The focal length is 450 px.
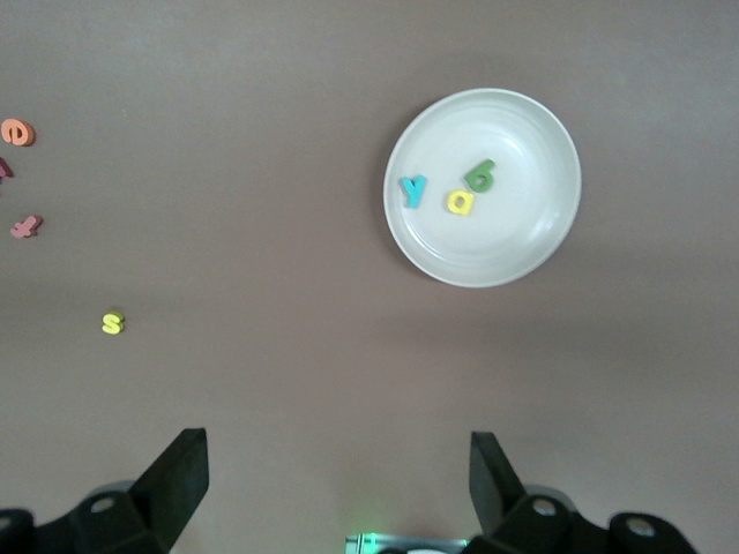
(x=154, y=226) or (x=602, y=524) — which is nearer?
(x=154, y=226)

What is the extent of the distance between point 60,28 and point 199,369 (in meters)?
0.38

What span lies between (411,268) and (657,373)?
331 mm

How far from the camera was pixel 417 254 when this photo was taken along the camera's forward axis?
478mm

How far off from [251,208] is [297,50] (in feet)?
0.54

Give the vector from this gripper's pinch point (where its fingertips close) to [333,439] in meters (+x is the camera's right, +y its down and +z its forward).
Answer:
(-0.040, 0.146, 0.409)

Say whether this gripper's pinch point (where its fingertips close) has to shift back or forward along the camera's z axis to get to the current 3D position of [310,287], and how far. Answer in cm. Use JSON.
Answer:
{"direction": "forward", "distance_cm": 34.3}

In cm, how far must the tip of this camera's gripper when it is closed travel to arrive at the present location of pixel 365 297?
34.9

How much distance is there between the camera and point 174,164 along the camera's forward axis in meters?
0.46

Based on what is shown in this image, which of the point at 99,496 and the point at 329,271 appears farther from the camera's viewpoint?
the point at 329,271

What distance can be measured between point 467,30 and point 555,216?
204mm

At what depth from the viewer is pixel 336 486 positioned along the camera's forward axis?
59.7cm

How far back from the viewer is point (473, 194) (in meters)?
0.47

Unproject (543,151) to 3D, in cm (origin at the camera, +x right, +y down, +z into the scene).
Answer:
(17.2, -12.8, 44.9)

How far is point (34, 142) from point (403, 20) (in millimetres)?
394

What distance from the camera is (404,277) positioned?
50.3 cm

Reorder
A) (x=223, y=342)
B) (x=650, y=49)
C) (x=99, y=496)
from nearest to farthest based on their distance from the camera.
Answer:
1. (x=99, y=496)
2. (x=650, y=49)
3. (x=223, y=342)

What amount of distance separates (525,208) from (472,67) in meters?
0.15

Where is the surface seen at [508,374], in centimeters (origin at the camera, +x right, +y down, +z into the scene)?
(16.5, 11.6, 54.1)

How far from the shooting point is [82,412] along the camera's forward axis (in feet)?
1.84

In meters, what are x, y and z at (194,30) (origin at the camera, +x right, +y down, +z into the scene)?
(-0.170, -0.238, 0.424)

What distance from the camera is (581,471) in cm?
58.7

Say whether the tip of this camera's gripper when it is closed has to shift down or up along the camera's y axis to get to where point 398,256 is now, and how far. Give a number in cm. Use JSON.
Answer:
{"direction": "up", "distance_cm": 8.4}

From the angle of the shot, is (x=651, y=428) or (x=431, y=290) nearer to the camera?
(x=431, y=290)

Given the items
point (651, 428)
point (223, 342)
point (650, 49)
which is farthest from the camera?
point (651, 428)

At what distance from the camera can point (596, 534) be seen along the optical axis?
10.1cm

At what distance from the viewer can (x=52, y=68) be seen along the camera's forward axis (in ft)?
1.42
